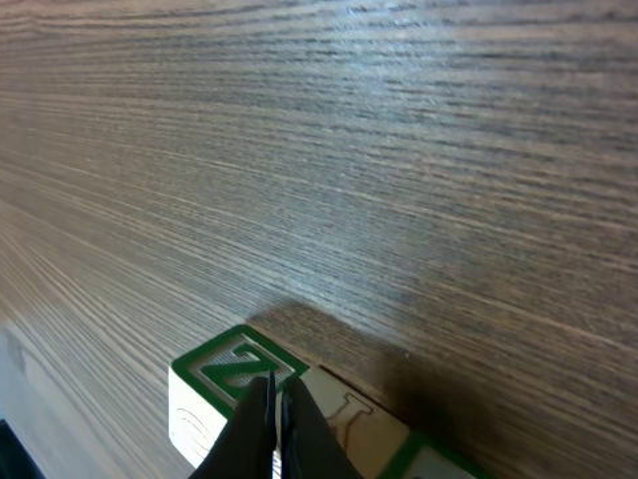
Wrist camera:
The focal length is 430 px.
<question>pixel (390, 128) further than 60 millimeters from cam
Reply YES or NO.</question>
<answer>YES.</answer>
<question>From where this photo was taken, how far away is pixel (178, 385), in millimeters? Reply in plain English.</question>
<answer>Relative to the camera, pixel (178, 385) sits at a depth of 114 millimeters.</answer>
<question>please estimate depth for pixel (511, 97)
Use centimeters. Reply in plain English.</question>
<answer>The estimated depth of pixel (511, 97) from the camera is 7.7 centimeters.</answer>
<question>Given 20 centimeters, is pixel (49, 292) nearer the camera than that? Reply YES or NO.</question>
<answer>NO.</answer>
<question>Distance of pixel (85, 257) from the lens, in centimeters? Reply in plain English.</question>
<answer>The depth of pixel (85, 257) is 20.2 centimeters.</answer>
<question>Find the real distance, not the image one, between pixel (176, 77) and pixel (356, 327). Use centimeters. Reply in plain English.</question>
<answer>The straight-line distance between pixel (176, 77) and pixel (356, 327) is 9.0 centimeters.</answer>
